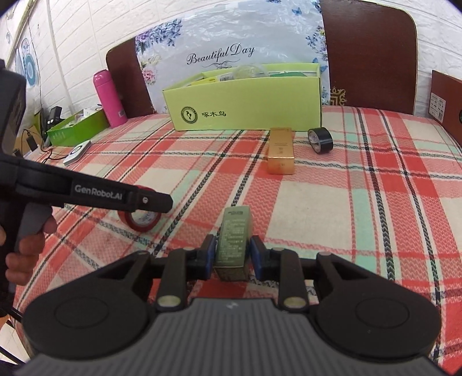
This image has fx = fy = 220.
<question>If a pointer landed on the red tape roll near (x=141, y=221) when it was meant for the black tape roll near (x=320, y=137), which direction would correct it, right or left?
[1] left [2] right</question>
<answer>[2] right</answer>
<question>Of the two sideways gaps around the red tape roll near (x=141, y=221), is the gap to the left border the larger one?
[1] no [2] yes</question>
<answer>[1] no</answer>
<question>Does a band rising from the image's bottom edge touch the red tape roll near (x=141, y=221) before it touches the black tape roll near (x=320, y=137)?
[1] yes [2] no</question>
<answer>[1] yes</answer>
